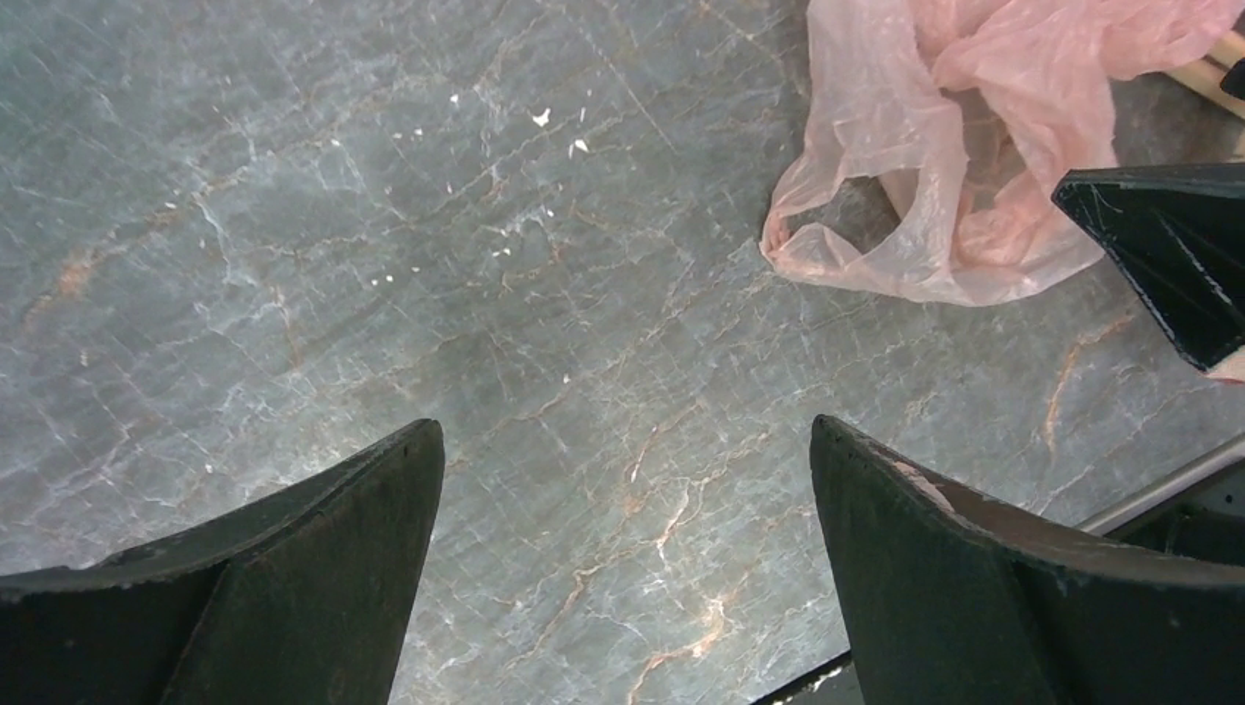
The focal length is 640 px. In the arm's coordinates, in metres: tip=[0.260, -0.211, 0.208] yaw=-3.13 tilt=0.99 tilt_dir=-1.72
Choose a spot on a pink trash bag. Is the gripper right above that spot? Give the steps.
Pink trash bag: at (962, 110)
Spot straight below the gripper: (537, 422)
Offset right in the image ≈ 0.227 m
Offset up in the image ≈ 0.171 m
Image right, in the arm's axes = (cos(yaw), sin(yaw)) = (cos(-3.13), sin(-3.13)) = (-1.000, -0.012)
Image up, in the arm's axes = (-sin(yaw), cos(yaw)) = (0.012, -1.000)
Move = offset right × image right + offset up × image up = 0.227 × (-1.000, -0.012) + 0.171 × (0.012, -1.000) = (-0.225, -0.174) m
Goal = tip + move = (0.260, -0.211) + (-0.225, -0.174) = (0.035, -0.385) m
Distance to move = √((-0.225)² + (-0.174)²) = 0.284 m
Lined up (within 0.02 m)? 0.284 ≥ 0.02, so no
